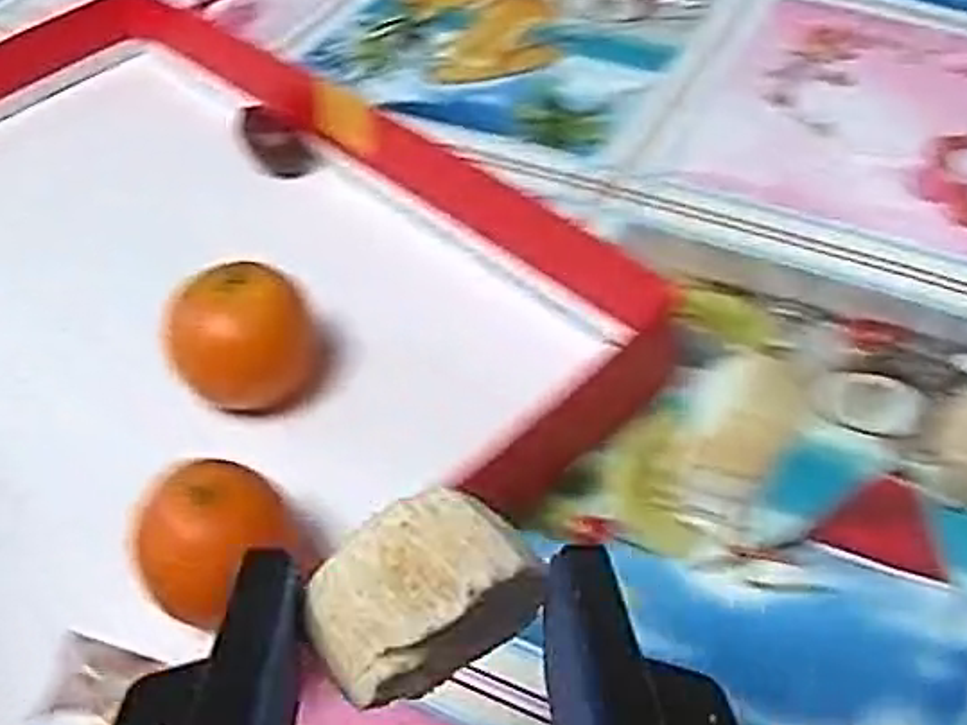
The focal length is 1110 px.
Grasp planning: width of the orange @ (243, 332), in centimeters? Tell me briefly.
The true width of the orange @ (243, 332) is 3.2 cm.

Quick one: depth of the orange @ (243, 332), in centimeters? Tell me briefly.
The depth of the orange @ (243, 332) is 24.0 cm.

